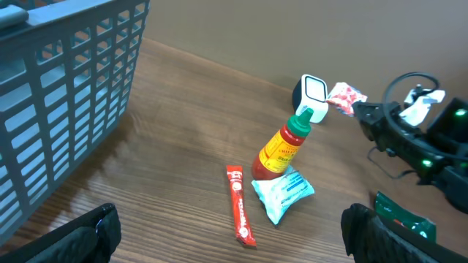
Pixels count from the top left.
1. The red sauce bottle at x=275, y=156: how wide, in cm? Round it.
5 cm
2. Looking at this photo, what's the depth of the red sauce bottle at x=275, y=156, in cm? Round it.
43 cm
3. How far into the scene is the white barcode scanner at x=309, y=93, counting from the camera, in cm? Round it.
68 cm
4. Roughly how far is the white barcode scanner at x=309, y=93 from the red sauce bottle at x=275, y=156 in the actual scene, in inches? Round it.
13 in
